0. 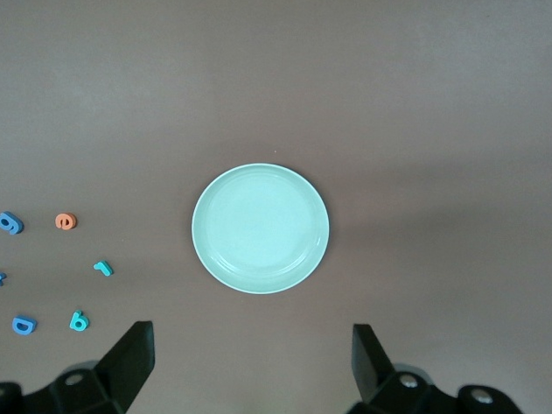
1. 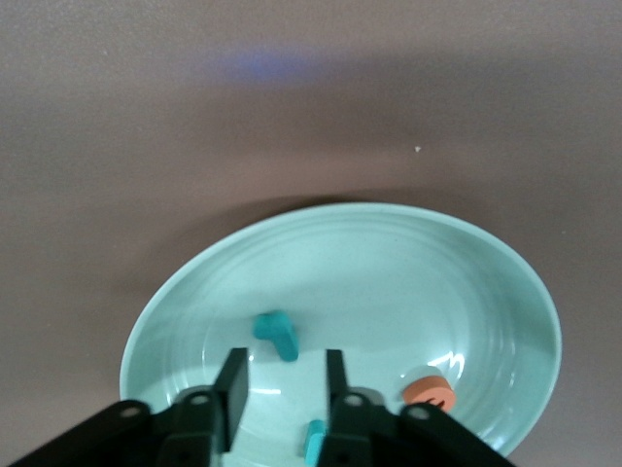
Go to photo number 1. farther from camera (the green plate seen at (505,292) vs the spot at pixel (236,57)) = green plate seen at (505,292)
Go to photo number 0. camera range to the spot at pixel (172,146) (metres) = 0.483
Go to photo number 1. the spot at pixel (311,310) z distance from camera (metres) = 0.175
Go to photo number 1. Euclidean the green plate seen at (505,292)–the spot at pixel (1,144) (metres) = 0.211
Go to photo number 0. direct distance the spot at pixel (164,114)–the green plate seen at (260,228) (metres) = 0.213
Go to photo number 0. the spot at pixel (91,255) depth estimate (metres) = 0.525
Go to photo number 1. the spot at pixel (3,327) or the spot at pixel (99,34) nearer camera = spot at pixel (99,34)
